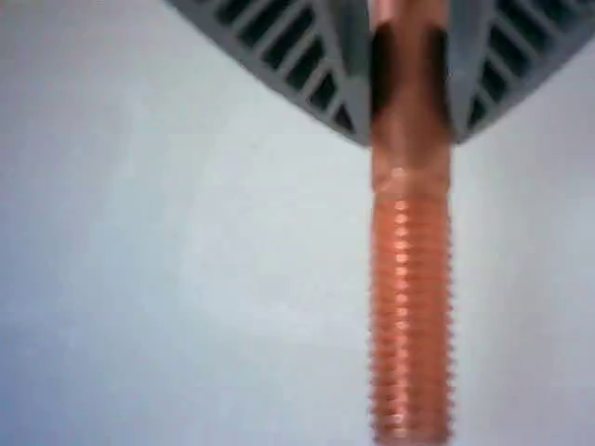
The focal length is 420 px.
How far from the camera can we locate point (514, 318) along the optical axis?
0.724 feet

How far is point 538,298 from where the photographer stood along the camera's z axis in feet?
0.713

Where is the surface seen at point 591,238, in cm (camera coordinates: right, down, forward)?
(14.4, 0.7, 20.6)

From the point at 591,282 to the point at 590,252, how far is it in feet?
0.067

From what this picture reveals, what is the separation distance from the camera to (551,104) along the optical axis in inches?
6.83

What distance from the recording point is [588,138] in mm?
181

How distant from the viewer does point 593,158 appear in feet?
0.609

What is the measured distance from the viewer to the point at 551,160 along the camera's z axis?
0.183 metres

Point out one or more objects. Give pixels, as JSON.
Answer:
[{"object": "copper bolt", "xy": [409, 279]}]

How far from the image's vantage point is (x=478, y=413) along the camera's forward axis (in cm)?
25.0

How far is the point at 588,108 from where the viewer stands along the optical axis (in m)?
0.174

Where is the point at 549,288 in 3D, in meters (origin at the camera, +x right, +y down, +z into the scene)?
(0.129, 0.033, 0.216)
